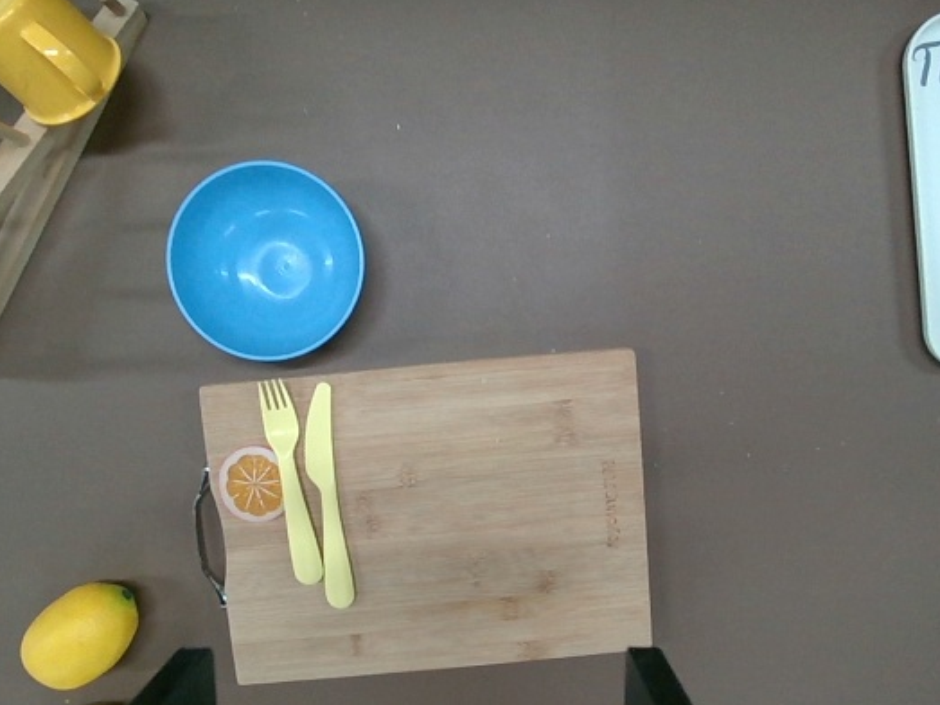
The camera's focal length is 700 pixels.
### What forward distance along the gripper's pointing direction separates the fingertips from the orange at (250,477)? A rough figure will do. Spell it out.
Thirty-six centimetres

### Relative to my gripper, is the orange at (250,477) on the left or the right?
Left

